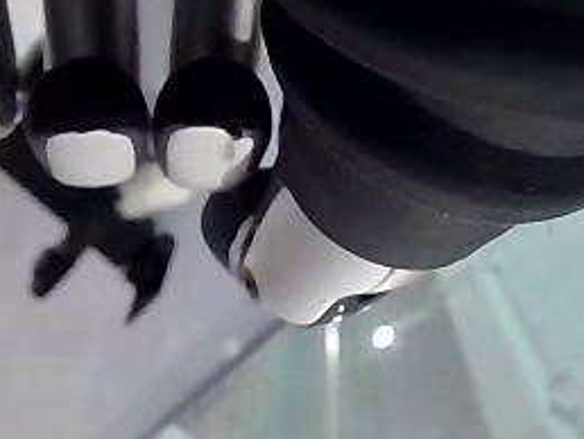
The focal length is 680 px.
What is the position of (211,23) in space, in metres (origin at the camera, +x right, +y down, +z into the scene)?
(-0.014, -0.034, 0.118)

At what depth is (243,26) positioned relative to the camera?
11.9 centimetres

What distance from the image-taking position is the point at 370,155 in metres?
0.07

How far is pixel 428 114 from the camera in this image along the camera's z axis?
0.234 feet

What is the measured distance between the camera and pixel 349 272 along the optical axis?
0.328ft

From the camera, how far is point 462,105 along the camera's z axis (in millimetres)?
66

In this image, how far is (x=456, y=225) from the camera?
0.276 ft

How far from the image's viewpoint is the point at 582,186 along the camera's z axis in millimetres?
78

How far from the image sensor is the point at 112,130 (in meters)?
0.11

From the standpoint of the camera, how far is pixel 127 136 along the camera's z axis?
10.9 centimetres

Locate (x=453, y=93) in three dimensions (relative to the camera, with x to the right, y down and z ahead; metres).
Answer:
(0.014, -0.011, 0.063)
